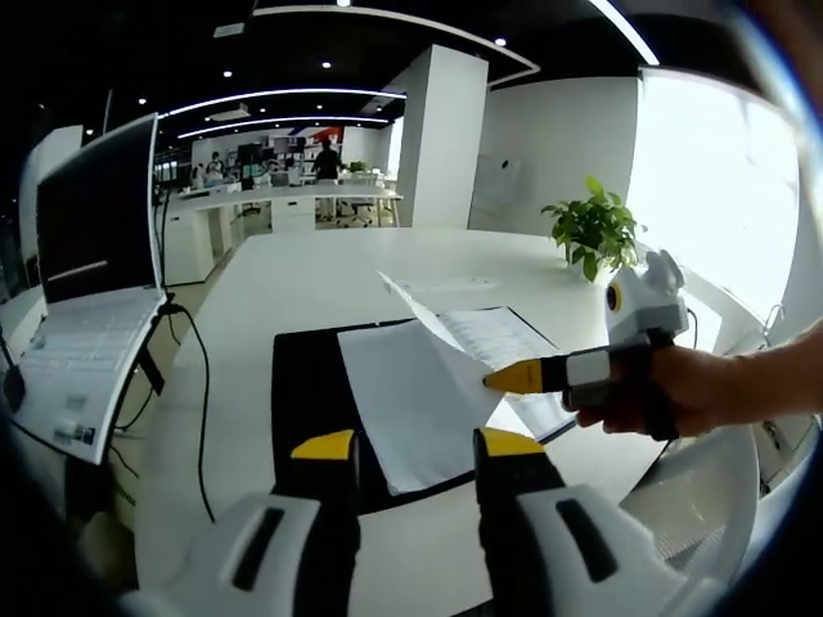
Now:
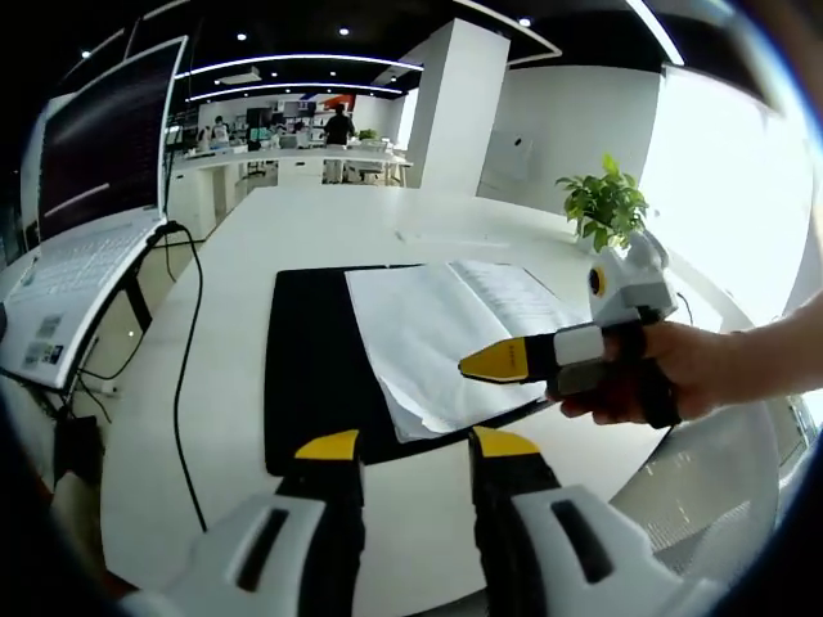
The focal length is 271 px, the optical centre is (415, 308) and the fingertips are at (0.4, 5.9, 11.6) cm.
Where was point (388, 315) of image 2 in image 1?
[379, 379]
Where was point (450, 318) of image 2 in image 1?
[439, 376]
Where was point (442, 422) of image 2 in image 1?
[431, 476]
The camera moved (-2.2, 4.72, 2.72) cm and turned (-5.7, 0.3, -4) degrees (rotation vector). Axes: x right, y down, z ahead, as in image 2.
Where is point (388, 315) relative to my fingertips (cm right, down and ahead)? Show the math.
Match in image 1: (379, 379)
Lens distortion: small
With the camera's turn undone = (379, 379) rotated by (5.7, -0.3, 4) degrees = (374, 348)
Disparity in y = 348 - 315 = 33 px
Pixels from centre = 348 - 308 = 40 px
Depth = (focal length * move down - pixels from centre * move ahead) / disparity = (271 * 4.72 - 40 * 2.72) / 33 = (1279.12 - 108.8) / 33 = 1170.32 / 33 = 35.5 cm
Right of the camera = (x - centre x) * depth / focal length = (388 - 415) * 35.5 / 271 = -3.5 cm
Down from the camera = (y - centre y) * depth / focal length = (315 - 308) * 35.5 / 271 = 0.9 cm
Offset = (right, down, depth) - fingertips = (-3.5, 0.9, 35.5) - (0.4, 5.9, 11.6) = (-3.9, -5.0, 23.9) cm
If I closed now, would that point be between the fingertips? no
